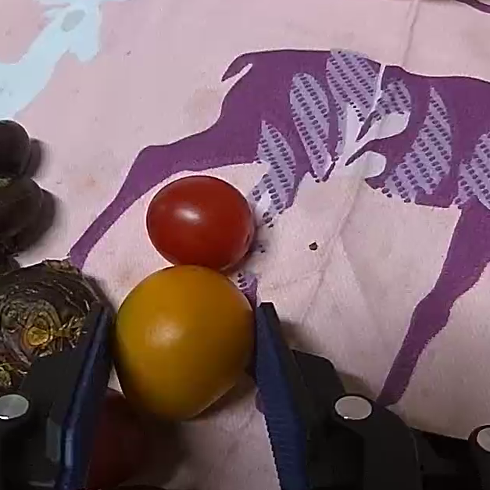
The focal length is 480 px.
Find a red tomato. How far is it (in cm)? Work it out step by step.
Location: (198, 223)
Edge pixels: (146, 212), (254, 231)
Size in pixels = sqrt((254 - 146)^2 + (231 - 212)^2) = 110 px
Physical size ≈ 3.2 cm
Depth = focal length * physical size / size in pixels = 480 * 3.2 / 110 = 14.0 cm
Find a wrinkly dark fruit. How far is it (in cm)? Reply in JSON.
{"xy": [33, 320], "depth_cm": 13.2}
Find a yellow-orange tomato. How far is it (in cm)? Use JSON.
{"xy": [183, 340], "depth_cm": 10.8}
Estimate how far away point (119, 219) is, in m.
0.17
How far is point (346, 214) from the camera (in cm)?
14.4
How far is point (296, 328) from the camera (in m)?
0.13
